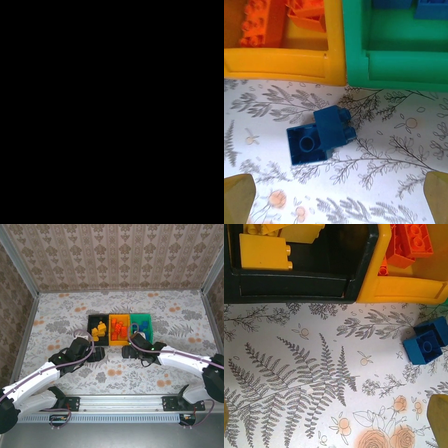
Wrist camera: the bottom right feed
- Depth estimate for the black bin at 290,290, please. A rough figure will do.
- 167 millimeters.
- how far away is the orange bin at 404,290 from the camera in this shot
A rough figure will do.
- 214 millimeters.
- Can you tell how far point 414,236 is from the camera? A rough figure will do.
- 237 millimeters.
- Which is nearest the camera out of point 424,397 and point 294,309?
- Point 294,309.
- Please report the distance between the lens and point 237,372. A rough figure will do.
- 172 millimeters.
- What's the straight distance from the orange bin at 404,290 over to the black bin at 290,290? A rough figure will do.
- 120 millimeters.
